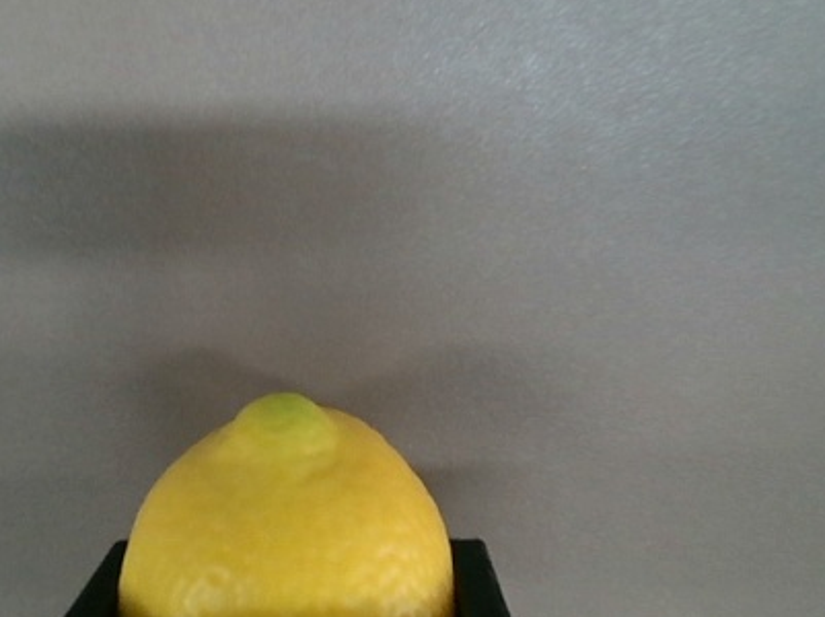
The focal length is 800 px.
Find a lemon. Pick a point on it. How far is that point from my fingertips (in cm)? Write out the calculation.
Where the fingertips would meet: pixel (298, 574), depth ≈ 16.4 cm
Lemon: pixel (289, 605), depth ≈ 12.3 cm
Ahead = object depth - fingertip depth = 12.3 - 16.4 = -4.1 cm
Right of the fingertips ≈ 0.1 cm
Down from the fingertips ≈ -1.0 cm
Total distance = √(ahead² + right² + down²) = √((-4.1)² + 0.1² + (-1.0)²) = 4.2 cm
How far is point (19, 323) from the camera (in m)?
0.18
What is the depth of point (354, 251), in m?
0.18
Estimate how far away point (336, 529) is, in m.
0.13
